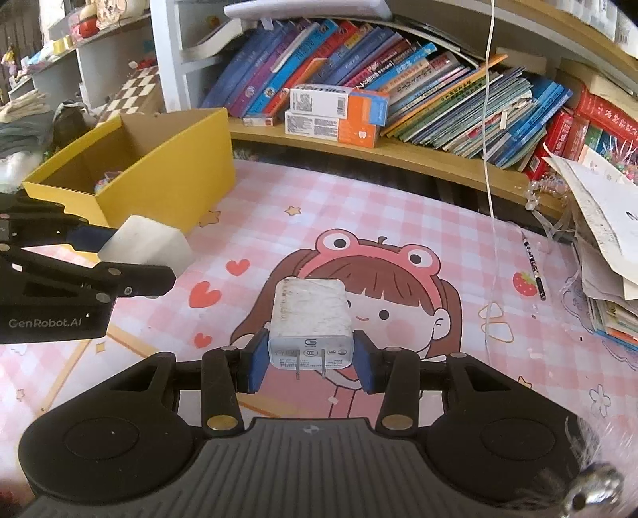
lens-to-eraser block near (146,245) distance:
16 centimetres
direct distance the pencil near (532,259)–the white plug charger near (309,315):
34 centimetres
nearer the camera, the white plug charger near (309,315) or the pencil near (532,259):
The white plug charger
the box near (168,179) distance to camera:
28 centimetres
